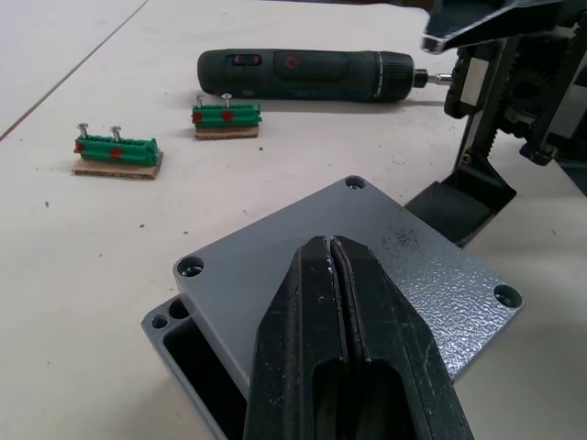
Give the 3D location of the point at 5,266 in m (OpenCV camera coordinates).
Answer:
(-0.133, 0.023, 0.165)

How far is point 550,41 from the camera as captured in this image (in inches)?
5.10

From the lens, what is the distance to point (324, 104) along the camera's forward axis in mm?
291

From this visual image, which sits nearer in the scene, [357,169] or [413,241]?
[413,241]

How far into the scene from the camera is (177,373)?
0.331ft

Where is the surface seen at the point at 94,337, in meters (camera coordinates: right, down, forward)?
(-0.080, 0.048, 0.142)

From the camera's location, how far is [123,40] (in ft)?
1.205

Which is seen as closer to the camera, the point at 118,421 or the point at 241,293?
the point at 241,293

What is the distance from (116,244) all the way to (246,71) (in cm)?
16.0

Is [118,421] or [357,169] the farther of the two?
[357,169]

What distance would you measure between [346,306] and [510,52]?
125 mm

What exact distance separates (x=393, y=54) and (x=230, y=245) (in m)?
0.240

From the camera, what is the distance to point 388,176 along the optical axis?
0.229 meters

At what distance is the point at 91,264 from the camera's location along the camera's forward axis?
16.8cm

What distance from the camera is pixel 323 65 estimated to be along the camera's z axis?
274 mm

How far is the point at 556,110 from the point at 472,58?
38 millimetres

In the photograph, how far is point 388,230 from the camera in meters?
0.121

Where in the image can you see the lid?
(404, 257)
